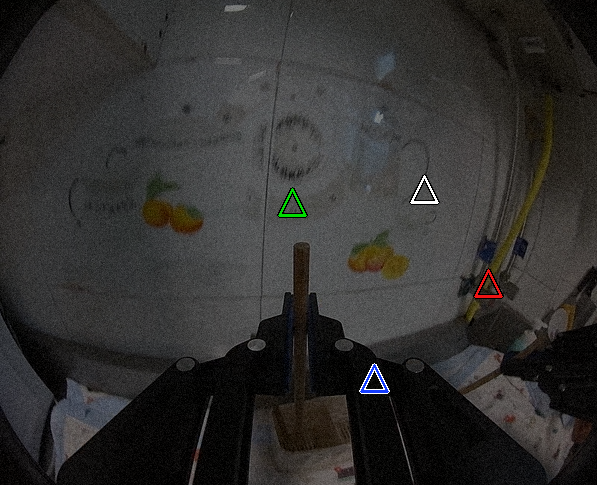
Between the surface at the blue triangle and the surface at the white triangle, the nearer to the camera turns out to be the surface at the blue triangle.
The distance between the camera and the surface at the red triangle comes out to 36.5 cm.
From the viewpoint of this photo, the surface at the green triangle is 22.5 cm away.
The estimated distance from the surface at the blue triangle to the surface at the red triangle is 49.0 cm.
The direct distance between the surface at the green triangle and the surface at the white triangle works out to 17.3 cm.
